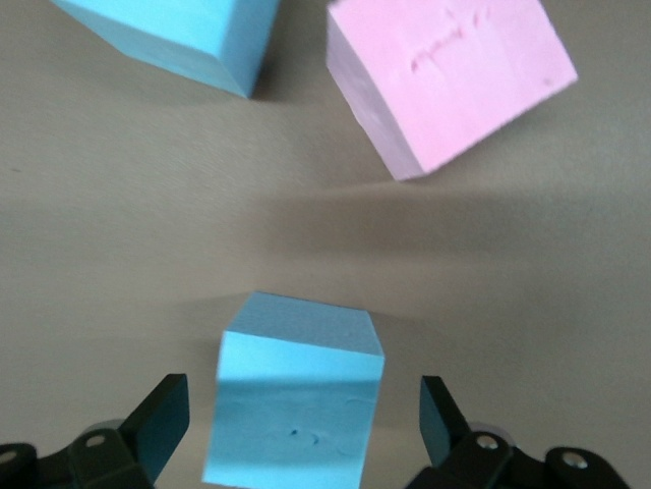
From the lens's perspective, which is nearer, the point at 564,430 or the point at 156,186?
the point at 156,186

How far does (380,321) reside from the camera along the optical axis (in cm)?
20.2

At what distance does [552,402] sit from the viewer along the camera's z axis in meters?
0.209

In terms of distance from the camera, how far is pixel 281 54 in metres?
0.184

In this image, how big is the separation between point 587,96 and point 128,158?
0.733ft

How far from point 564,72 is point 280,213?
0.127m

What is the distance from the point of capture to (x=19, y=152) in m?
0.188

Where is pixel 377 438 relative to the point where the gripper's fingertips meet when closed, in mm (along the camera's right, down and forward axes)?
(37, 40, 47)

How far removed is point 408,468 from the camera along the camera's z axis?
0.701 feet

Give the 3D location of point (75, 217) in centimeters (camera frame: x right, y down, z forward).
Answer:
(-12.4, -1.5, 19.2)

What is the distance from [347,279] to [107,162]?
130mm

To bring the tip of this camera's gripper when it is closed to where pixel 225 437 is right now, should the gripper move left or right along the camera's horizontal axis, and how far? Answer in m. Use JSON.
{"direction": "left", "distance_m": 0.028}

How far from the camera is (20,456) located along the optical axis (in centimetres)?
9.7

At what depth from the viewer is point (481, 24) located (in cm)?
12.7

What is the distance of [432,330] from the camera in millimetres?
203

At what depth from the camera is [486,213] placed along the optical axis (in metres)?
0.195

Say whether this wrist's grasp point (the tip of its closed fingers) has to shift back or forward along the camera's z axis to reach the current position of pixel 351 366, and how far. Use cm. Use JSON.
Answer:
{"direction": "back", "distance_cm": 2.2}

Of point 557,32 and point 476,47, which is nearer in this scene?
point 476,47

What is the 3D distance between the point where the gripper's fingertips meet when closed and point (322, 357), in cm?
3.4

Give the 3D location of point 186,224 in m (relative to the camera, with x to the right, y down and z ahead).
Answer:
(-0.070, -0.012, 0.194)

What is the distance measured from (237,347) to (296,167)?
0.092 m

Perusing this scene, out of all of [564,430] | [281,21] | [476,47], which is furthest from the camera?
[564,430]

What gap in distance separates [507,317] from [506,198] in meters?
0.061

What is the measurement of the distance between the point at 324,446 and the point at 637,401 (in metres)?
0.179

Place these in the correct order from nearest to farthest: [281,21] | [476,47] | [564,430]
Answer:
1. [476,47]
2. [281,21]
3. [564,430]

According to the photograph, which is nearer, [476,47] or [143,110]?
[476,47]

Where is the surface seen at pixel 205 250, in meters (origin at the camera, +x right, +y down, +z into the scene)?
(-0.061, 0.001, 0.196)
